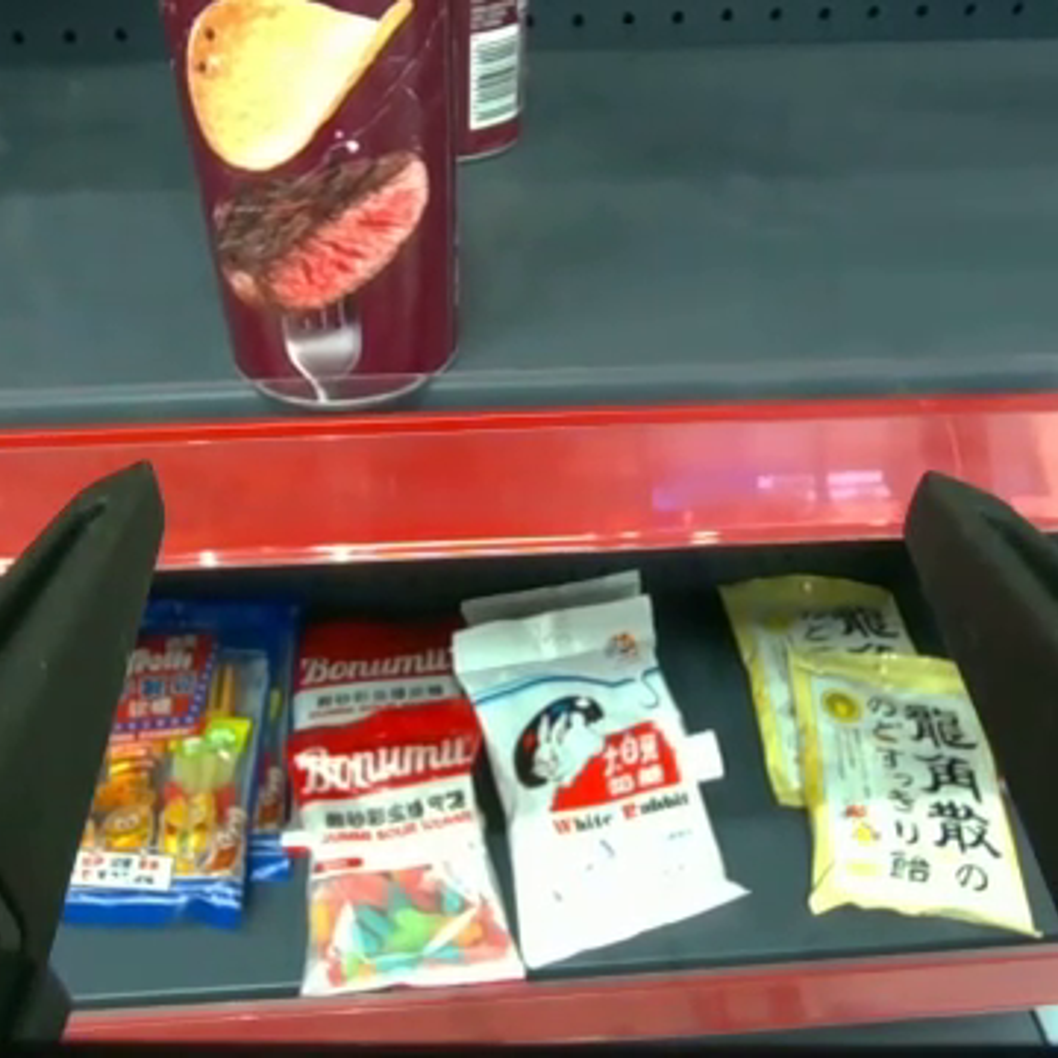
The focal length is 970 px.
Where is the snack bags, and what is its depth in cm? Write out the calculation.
Location: (606, 809)
Endpoints: (525, 594), (636, 935)
Span in pixels = √((636 - 525)² + (935 - 594)²) = 359 px
Real span ≈ 24.0 cm
Depth = focal length × real span / span in pixels = 970 × 24.0 / 359 = 64.8 cm
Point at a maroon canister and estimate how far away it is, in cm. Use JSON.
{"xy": [321, 192], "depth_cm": 22.0}
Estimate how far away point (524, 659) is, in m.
0.66
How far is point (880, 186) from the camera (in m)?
0.37
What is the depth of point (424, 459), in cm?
26.2
